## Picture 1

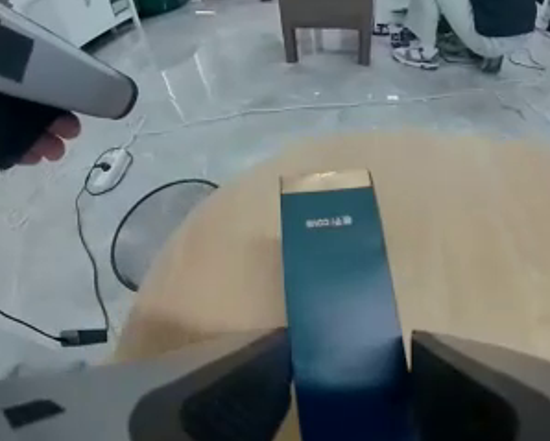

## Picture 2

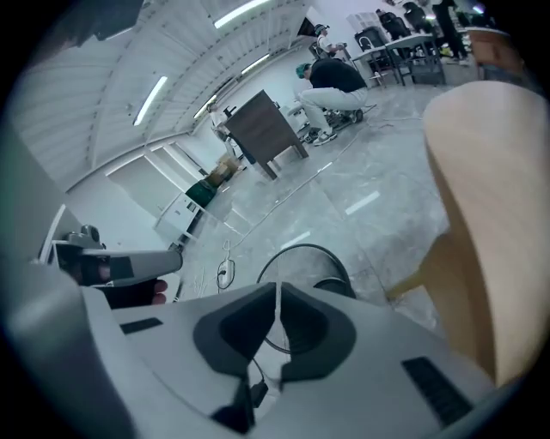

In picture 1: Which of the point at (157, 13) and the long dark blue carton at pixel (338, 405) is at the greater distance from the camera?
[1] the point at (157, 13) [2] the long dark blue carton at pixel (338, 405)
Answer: [1]
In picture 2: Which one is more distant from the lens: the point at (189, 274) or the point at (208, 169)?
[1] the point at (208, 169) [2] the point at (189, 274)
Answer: [1]
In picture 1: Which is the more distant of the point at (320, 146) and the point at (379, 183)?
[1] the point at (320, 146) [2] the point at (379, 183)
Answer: [1]
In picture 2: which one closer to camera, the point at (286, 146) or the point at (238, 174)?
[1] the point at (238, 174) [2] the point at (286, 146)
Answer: [2]
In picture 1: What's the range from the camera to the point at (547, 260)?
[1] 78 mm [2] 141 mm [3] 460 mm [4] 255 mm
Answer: [2]
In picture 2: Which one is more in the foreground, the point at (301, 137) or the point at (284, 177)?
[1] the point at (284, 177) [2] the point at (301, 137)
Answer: [1]
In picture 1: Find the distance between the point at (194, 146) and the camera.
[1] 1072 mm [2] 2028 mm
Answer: [1]
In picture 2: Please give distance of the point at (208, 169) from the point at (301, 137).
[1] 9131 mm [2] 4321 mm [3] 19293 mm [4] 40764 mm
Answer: [2]
